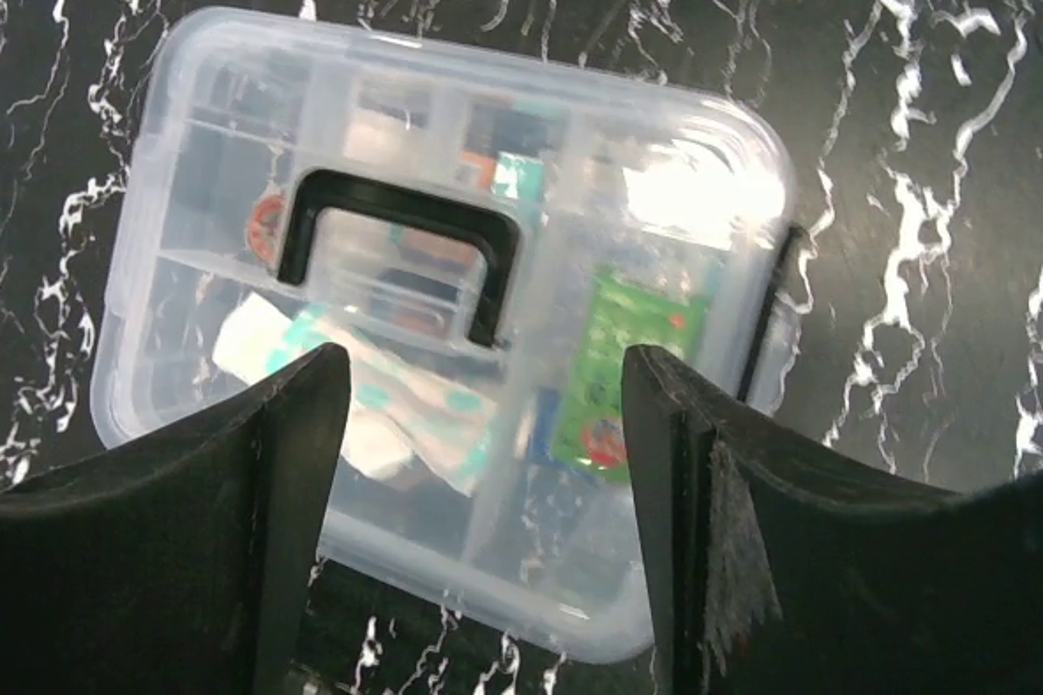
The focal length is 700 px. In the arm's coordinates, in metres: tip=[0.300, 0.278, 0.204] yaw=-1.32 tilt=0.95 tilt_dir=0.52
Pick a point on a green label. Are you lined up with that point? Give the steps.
Green label: pixel (629, 316)
Where the gripper would land if lowered straight down: (558, 338)
Error right in the image ≈ 0.021 m
Error up in the image ≈ 0.006 m
Image right, in the arm's axes = (cos(yaw), sin(yaw)) = (cos(-1.32), sin(-1.32)) = (0.248, -0.969)
Image up, in the arm's axes = (-sin(yaw), cos(yaw)) = (0.969, 0.248)
Move = error right · image right + error up · image up = 0.021 · (0.248, -0.969) + 0.006 · (0.969, 0.248) = (0.011, -0.019) m
Goal = tip + move = (0.300, 0.278) + (0.011, -0.019) = (0.311, 0.259) m
Length of the move = √(0.011² + (-0.019)²) = 0.022 m
Lined up (within 0.02 m)? 0.022 ≥ 0.02, so no
